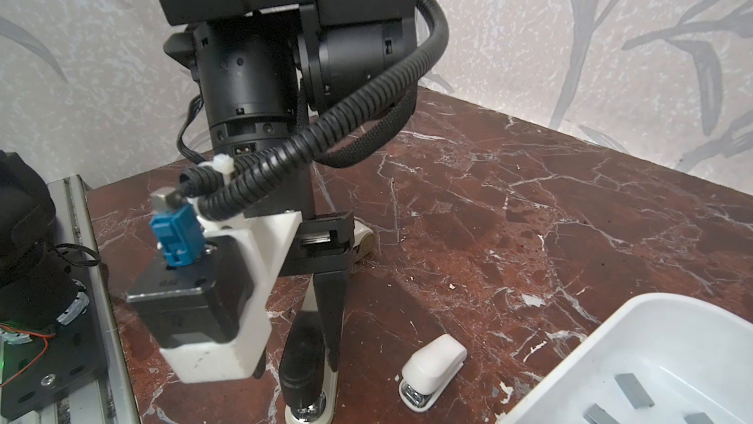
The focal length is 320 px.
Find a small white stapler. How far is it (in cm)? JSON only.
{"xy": [434, 364], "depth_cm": 23.9}
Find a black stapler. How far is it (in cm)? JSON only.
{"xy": [307, 364], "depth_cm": 21.8}
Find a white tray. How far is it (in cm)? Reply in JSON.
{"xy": [735, 364], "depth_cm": 22.6}
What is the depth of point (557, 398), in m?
0.215
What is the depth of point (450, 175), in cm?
49.4
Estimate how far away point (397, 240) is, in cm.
39.4
